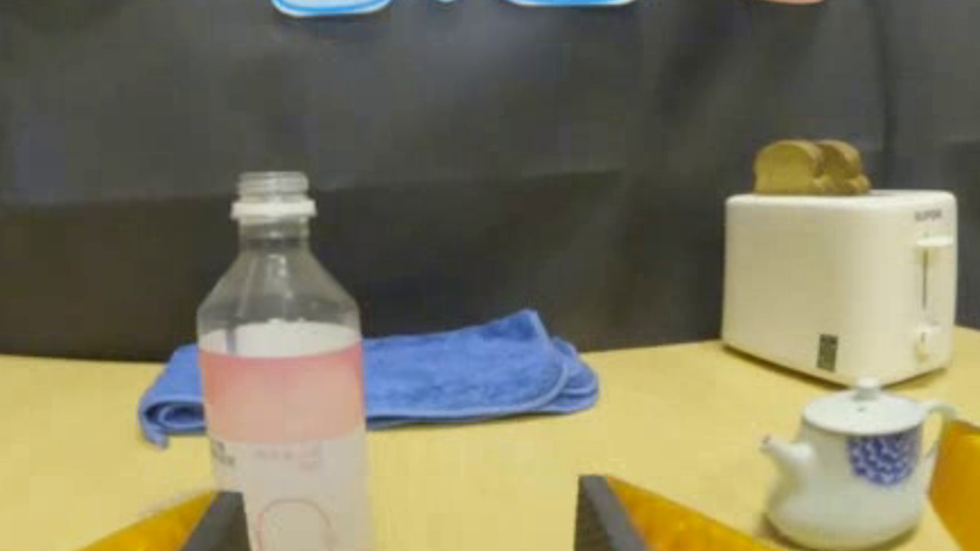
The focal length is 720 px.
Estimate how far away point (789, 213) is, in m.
0.572
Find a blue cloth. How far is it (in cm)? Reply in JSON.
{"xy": [466, 375], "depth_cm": 55.0}
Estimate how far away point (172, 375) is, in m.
0.539
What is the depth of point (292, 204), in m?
0.260
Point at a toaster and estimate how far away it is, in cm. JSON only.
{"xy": [836, 263], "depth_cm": 51.0}
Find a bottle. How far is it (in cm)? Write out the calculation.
Position in the image: (285, 409)
Edges: (203, 404), (361, 393)
Apparent span = √((361 - 203)² + (404 - 393)²) = 158 px
Actual span ≈ 5.8 cm
Depth = focal length · actual span / apparent span = 720 · 5.8 / 158 = 26.4 cm
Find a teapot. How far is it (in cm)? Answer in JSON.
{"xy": [856, 459], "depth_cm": 25.1}
